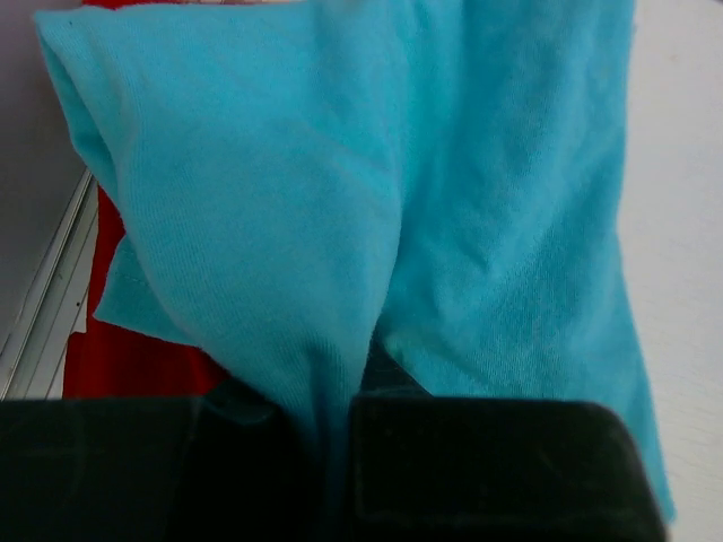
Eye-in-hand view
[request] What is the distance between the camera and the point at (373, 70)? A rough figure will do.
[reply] 0.15m.
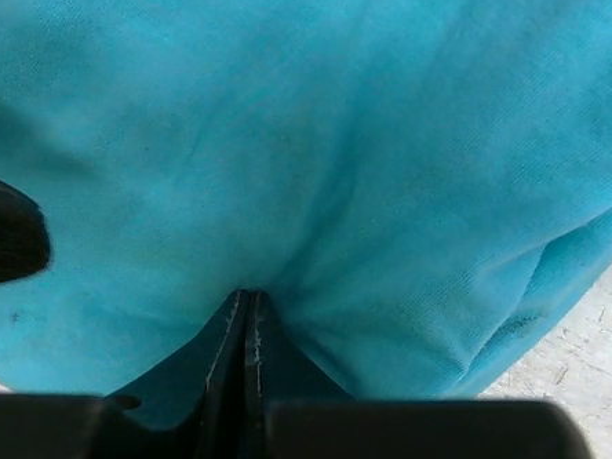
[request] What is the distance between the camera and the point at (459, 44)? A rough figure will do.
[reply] 0.11m.
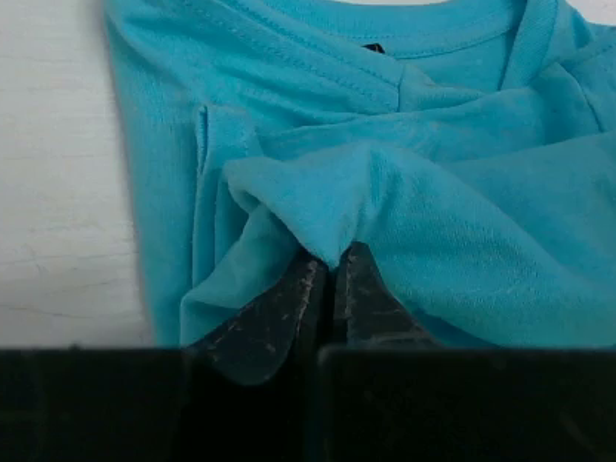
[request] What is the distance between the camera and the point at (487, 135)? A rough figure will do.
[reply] 0.21m.
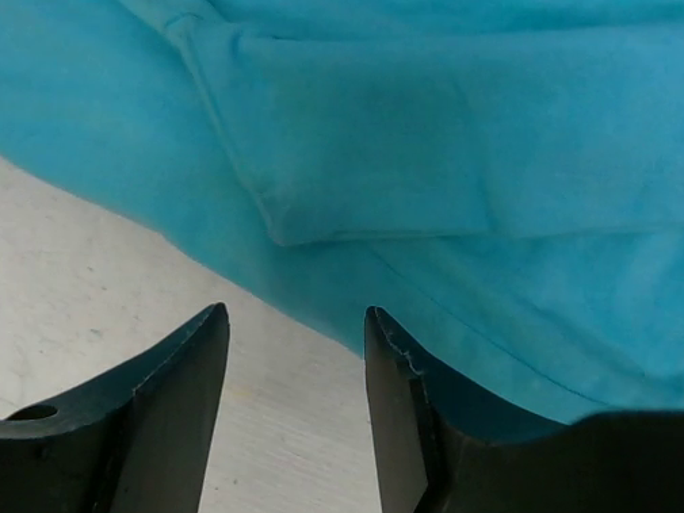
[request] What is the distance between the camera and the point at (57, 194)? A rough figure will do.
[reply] 0.20m.
